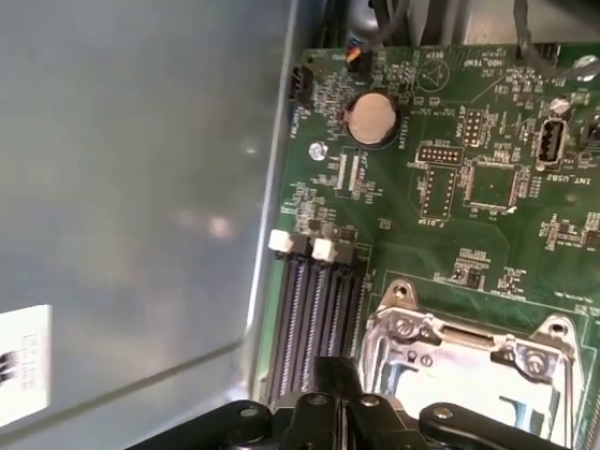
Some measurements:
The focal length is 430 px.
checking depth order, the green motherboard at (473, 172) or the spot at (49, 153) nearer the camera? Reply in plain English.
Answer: The spot at (49, 153) is the nearer one.
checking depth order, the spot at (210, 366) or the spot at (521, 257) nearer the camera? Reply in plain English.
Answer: The spot at (521, 257) is the nearer one.
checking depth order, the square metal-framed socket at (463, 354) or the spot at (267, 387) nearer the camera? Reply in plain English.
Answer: The square metal-framed socket at (463, 354) is the nearer one.
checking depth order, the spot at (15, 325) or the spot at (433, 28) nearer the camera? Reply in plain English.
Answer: The spot at (15, 325) is the nearer one.
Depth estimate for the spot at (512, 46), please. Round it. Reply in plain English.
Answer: I'd say 0.15 m.
